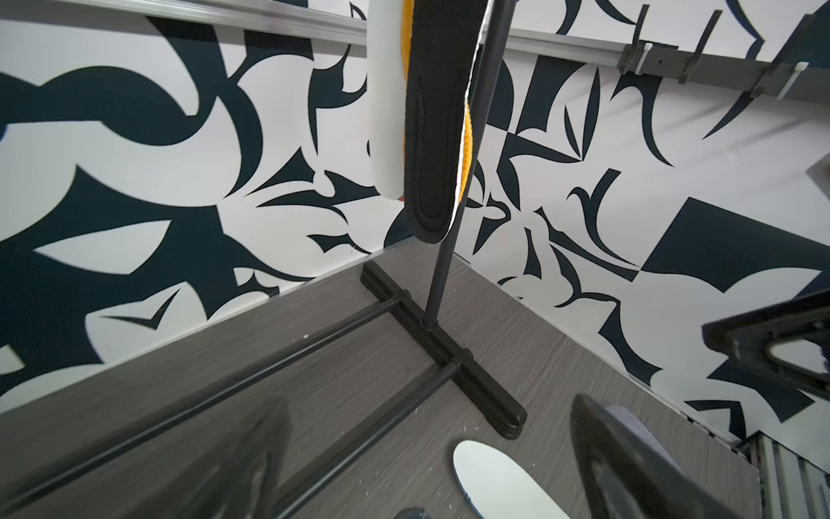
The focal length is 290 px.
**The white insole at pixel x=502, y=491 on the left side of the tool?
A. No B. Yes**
A

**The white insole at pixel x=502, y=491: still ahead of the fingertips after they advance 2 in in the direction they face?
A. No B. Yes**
B

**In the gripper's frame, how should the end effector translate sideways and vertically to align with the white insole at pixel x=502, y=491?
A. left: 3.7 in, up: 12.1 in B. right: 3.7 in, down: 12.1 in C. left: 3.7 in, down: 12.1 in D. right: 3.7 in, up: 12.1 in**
B

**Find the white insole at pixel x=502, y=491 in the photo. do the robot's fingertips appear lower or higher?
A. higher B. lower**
A

